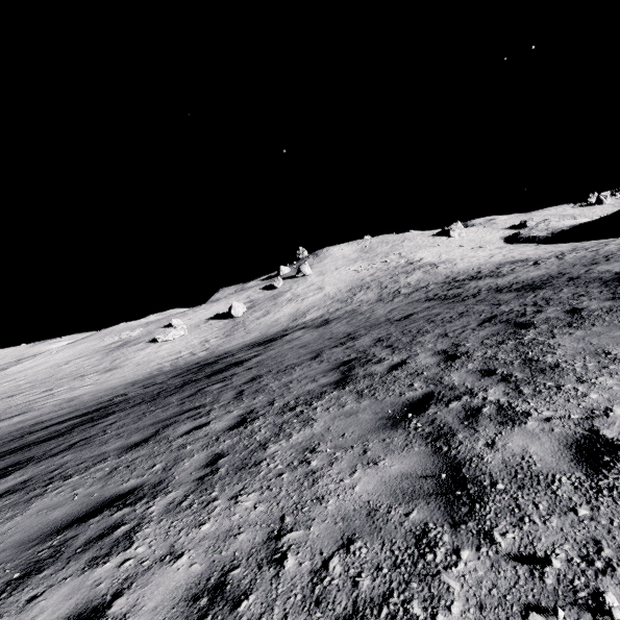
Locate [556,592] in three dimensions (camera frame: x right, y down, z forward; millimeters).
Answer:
(1278, 1464, 1719)

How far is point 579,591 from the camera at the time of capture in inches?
66.8

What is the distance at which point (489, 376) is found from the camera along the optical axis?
4.80 m

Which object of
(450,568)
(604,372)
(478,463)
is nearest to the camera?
(450,568)

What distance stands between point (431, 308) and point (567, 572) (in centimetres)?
1389

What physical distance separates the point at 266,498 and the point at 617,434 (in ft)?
10.4

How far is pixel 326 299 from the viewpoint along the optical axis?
41.6 meters

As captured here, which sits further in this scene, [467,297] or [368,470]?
[467,297]

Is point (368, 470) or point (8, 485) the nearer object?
point (368, 470)

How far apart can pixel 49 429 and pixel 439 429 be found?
45.4ft

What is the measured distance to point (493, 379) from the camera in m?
4.64

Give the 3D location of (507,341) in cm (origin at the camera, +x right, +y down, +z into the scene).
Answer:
(376, 60, 637)

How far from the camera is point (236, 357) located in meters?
19.3

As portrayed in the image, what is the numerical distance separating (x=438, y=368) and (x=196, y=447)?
14.0ft

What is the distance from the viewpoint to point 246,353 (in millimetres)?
20029

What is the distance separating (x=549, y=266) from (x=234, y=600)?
73.0 ft

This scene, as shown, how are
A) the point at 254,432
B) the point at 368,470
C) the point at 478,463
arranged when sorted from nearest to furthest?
1. the point at 478,463
2. the point at 368,470
3. the point at 254,432

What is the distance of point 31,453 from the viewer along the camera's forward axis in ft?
27.1

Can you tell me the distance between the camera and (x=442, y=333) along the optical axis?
346 inches

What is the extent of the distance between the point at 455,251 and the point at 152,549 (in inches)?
2435

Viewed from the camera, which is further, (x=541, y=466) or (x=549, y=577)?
(x=541, y=466)

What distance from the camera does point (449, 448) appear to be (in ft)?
10.7

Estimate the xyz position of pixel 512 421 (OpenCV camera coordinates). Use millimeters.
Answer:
(2087, 1156, 3452)
